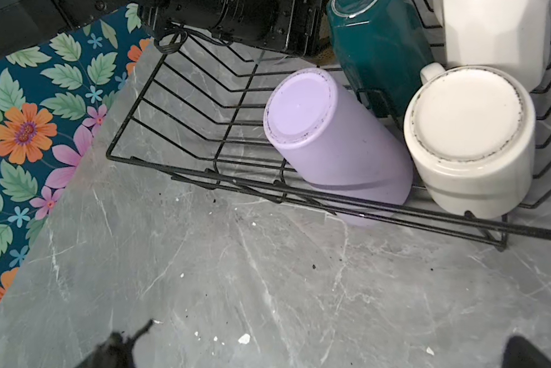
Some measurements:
If the image were rotated 180 degrees, which side of the white mug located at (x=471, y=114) would the lilac tumbler be on, left or right? right
If a caption for this image read 'the white mug is on the right, the lilac tumbler is on the left', would the caption contain an error? no
